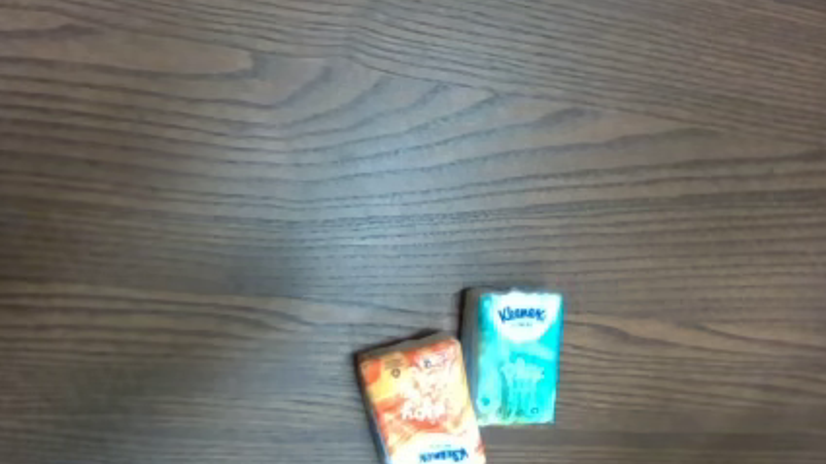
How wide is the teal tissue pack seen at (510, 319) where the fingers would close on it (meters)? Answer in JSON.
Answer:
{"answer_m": 0.051}
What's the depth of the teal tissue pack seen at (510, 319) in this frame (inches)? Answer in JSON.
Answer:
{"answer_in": 13.2}
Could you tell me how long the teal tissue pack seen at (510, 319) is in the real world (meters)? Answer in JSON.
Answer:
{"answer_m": 0.073}
